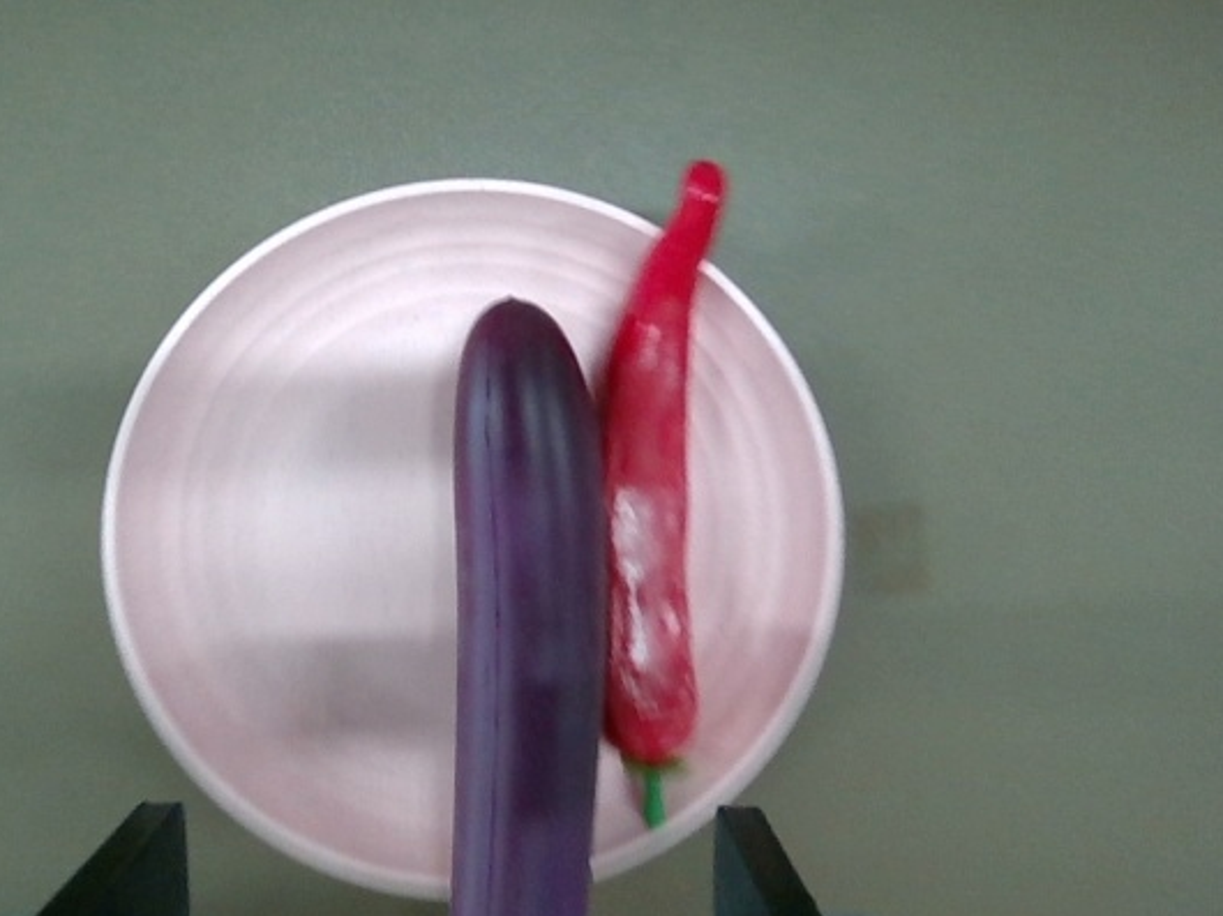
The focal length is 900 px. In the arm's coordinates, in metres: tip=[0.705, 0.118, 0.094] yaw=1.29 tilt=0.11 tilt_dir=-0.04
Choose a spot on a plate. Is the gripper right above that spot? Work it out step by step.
Plate: at (298, 522)
Spot straight below the gripper: (460, 723)
Error right in the image ≈ -0.046 m
Error up in the image ≈ 0.034 m
Image right, in the arm's axes = (cos(yaw), sin(yaw)) = (cos(1.29), sin(1.29)) = (0.277, 0.961)
Image up, in the arm's axes = (-sin(yaw), cos(yaw)) = (-0.961, 0.277)
Move = error right × image right + error up × image up = -0.046 × (0.277, 0.961) + 0.034 × (-0.961, 0.277) = (-0.045, -0.035) m
New position = tip + move = (0.705, 0.118) + (-0.045, -0.035) = (0.660, 0.083) m
Length of the move = √((-0.045)² + (-0.035)²) = 0.057 m
Lined up (within 0.02 m)? 0.057 ≥ 0.02, so no
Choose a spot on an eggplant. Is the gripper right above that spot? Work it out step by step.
Eggplant: at (524, 847)
Spot straight below the gripper: (460, 723)
Error right in the image ≈ 0.014 m
Error up in the image ≈ -0.025 m
Image right, in the arm's axes = (cos(yaw), sin(yaw)) = (cos(1.29), sin(1.29)) = (0.277, 0.961)
Image up, in the arm's axes = (-sin(yaw), cos(yaw)) = (-0.961, 0.277)
Move = error right × image right + error up × image up = 0.014 × (0.277, 0.961) + (-0.025) × (-0.961, 0.277) = (0.028, 0.007) m
New position = tip + move = (0.705, 0.118) + (0.028, 0.007) = (0.733, 0.125) m
Length of the move = √(0.028² + 0.007²) = 0.029 m
Lined up (within 0.02 m)? 0.029 ≥ 0.02, so no
